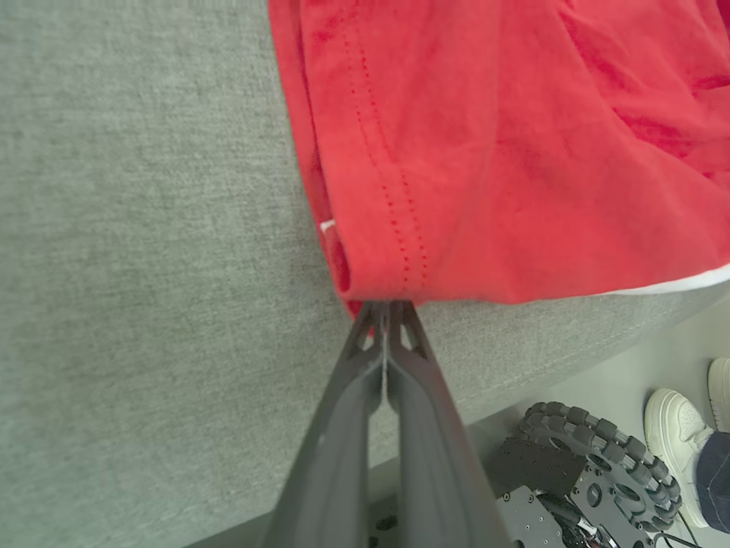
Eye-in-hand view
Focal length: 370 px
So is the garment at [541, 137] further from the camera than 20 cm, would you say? no
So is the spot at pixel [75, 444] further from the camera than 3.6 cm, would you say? yes
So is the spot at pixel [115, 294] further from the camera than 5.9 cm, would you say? yes
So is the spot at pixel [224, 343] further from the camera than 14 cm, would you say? no
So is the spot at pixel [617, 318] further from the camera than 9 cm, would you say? yes
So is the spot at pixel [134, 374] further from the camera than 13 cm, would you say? no
